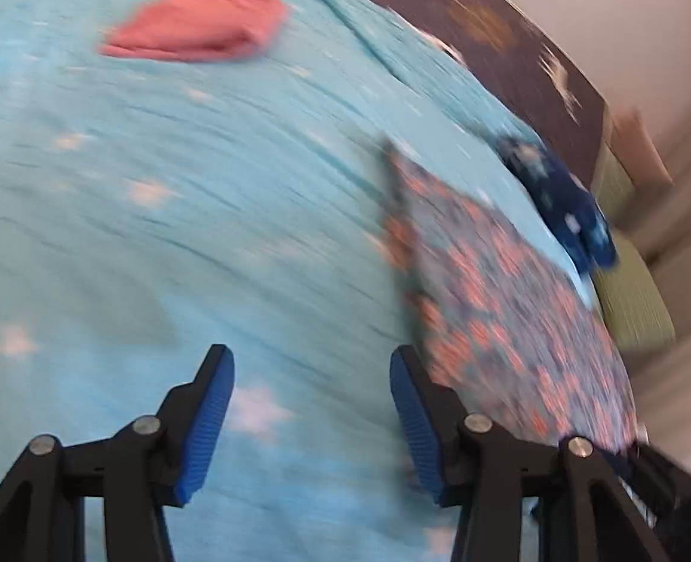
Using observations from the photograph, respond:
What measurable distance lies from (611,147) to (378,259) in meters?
1.583

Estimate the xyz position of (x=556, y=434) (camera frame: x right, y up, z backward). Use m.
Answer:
(0.155, -0.112, -0.218)

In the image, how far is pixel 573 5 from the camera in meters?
0.954

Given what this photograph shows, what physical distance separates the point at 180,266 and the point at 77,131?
15.6cm

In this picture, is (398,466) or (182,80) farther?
(182,80)

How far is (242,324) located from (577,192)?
0.646 meters

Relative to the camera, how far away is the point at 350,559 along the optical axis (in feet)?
0.380

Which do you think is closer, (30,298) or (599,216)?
(30,298)

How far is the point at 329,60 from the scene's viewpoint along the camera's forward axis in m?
0.420

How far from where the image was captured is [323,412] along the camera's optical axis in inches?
5.82

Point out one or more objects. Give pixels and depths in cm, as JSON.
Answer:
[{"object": "dark blue starred garment", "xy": [566, 207], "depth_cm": 55.5}, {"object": "folded pink garment", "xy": [202, 30], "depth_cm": 31.5}, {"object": "blue star quilt", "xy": [119, 244], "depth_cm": 14.5}]

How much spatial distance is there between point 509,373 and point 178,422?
0.670ft

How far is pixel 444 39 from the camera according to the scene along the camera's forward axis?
2.956 feet

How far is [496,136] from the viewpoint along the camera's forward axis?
0.891m

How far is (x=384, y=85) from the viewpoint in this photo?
1.530 feet

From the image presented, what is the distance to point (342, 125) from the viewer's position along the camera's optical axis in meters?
0.311

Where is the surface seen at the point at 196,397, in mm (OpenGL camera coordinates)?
(-37, -30, -85)

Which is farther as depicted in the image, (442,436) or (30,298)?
(30,298)
